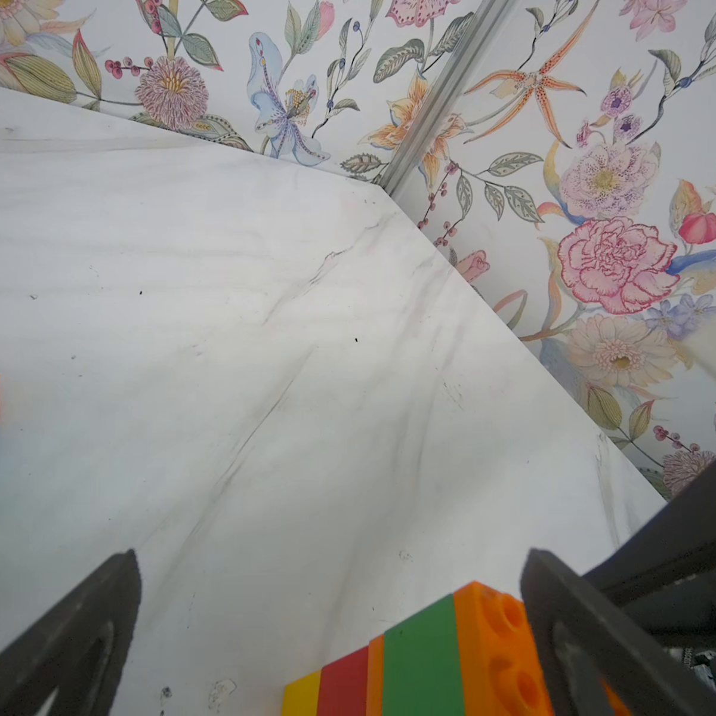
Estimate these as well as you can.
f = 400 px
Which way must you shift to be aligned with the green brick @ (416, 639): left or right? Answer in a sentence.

With the gripper as reference, the green brick @ (416, 639) sits to the right.

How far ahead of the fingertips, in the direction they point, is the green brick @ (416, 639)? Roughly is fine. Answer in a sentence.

Looking down the gripper's axis, the fingertips are behind the green brick @ (416, 639) by 0.01 meters.

